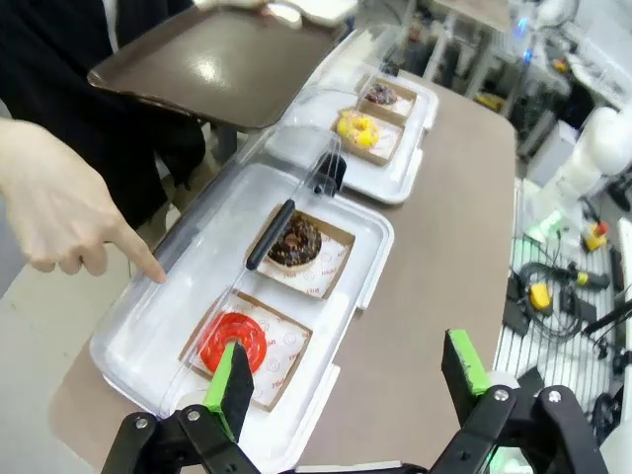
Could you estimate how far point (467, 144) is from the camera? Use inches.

roughly 32.3 in

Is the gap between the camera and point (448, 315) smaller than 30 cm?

no

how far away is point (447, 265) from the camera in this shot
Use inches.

roughly 24.2 in

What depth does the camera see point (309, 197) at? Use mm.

roughly 630 mm

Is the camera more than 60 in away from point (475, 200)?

no

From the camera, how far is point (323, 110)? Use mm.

roughly 764 mm

